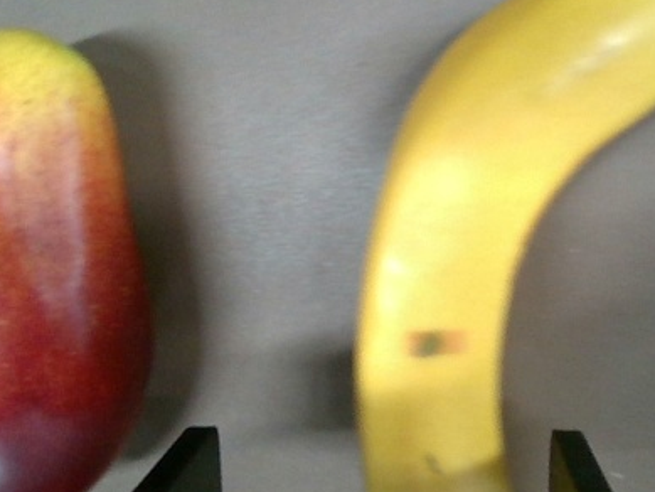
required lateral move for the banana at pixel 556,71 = right
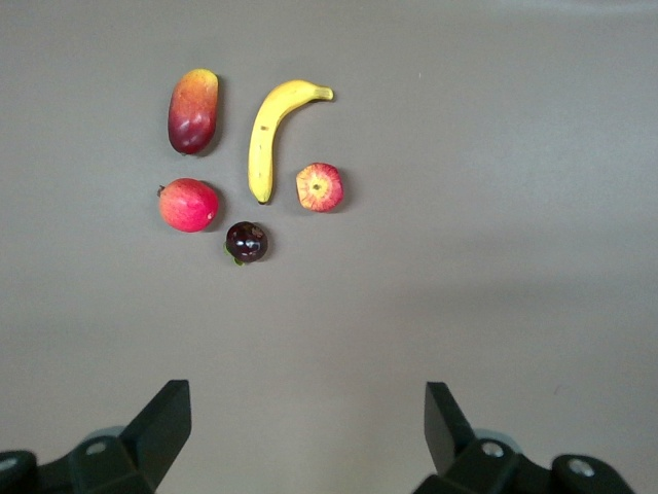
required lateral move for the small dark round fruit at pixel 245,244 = left
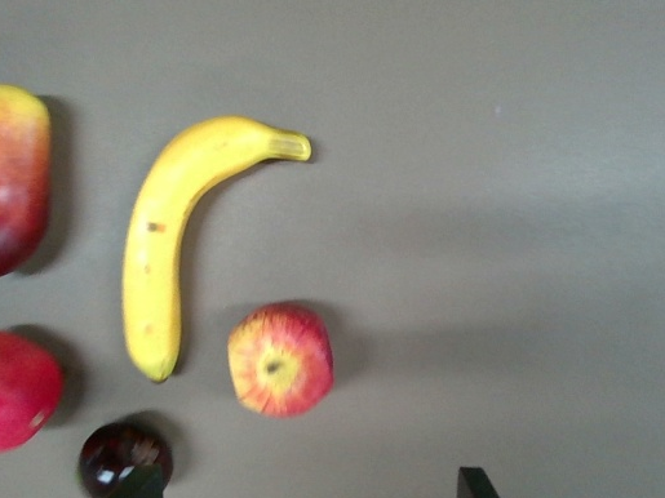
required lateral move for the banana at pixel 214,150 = left
